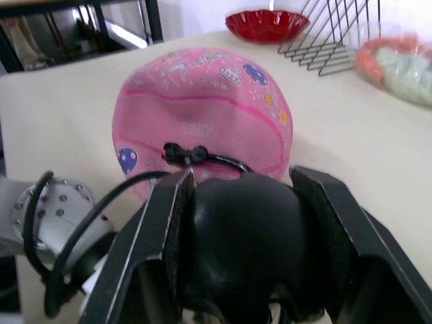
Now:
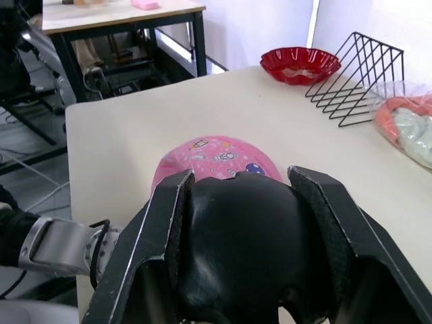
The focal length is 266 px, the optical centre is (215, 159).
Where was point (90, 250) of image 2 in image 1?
[21, 212]
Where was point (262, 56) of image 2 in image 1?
[227, 18]
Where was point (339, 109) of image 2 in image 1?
[314, 62]
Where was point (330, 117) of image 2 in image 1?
[308, 69]
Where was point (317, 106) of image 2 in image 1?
[292, 60]
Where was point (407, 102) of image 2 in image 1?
[387, 41]
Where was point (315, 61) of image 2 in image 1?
[281, 23]
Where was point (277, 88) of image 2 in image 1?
[245, 48]
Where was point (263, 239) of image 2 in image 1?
on the gripper
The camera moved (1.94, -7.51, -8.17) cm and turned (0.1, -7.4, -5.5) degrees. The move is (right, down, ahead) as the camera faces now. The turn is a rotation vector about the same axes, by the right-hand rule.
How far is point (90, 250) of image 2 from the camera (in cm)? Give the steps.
Match in image 1: (21, 212)
Lens distortion: small
Without the rotation = (21, 212) rotated by (-0.1, 7.4, 5.5) degrees = (66, 192)
Shift in y = 192 - 250 = -58 px
Pixels from centre = 192 - 159 = 33 px
Depth = (focal length * move down - pixels from centre * move ahead) / shift = (266 * (-7.51) - 33 * (-8.17)) / (-58) = (-1997.66 - (-269.61)) / (-58) = -1728.05 / (-58) = 29.8 cm
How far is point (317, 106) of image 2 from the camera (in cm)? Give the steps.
Match in image 1: (292, 60)
Lens distortion: small
Without the rotation = (292, 60) rotated by (-0.1, 7.4, 5.5) degrees = (341, 65)
Shift in y = 65 - 106 = -41 px
Pixels from centre = 65 - 159 = -94 px
Depth = (focal length * move down - pixels from centre * move ahead) / shift = (266 * (-7.51) - (-94) * (-8.17)) / (-41) = (-1997.66 - 767.98) / (-41) = -2765.64 / (-41) = 67.5 cm
